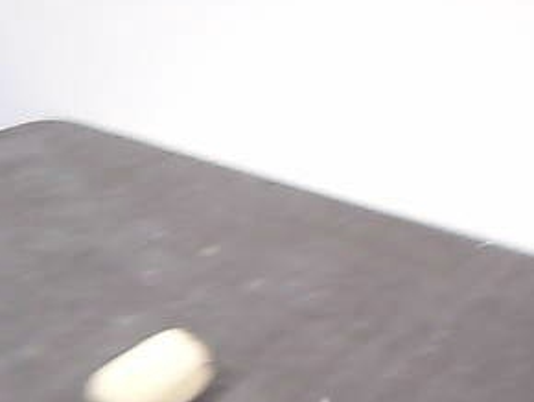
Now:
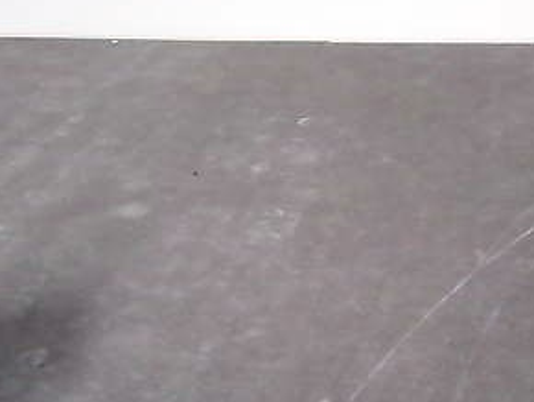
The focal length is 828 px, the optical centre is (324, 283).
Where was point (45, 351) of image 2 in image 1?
out of view
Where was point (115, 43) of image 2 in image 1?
[483, 246]
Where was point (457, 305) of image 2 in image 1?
out of view
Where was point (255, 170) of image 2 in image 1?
out of view
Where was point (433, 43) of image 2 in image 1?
out of view
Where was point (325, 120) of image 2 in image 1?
out of view
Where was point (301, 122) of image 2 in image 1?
out of view
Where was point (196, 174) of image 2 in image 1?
out of view
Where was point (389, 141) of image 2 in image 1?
out of view
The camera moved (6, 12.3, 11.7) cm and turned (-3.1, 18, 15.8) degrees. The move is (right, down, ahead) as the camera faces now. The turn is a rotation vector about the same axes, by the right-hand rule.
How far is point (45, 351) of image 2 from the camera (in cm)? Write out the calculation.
In image 1: out of view, so can't triangulate
Depth by eye ~ 36.0 cm
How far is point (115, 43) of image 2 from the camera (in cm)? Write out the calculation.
In image 1: (483, 246)
Lens distortion: small
Without the rotation = (483, 246) rotated by (3.1, -18, -15.8) degrees = (201, 196)
Disparity in y = 196 - 43 = 153 px
Pixels from centre = 196 - 283 = -87 px
Depth = (focal length * move down - pixels from centre * move ahead) / disparity = (828 * 12.3 - (-87) * 11.7) / 153 = (10184.4 - (-1017.9)) / 153 = 11202.3 / 153 = 73.2 cm
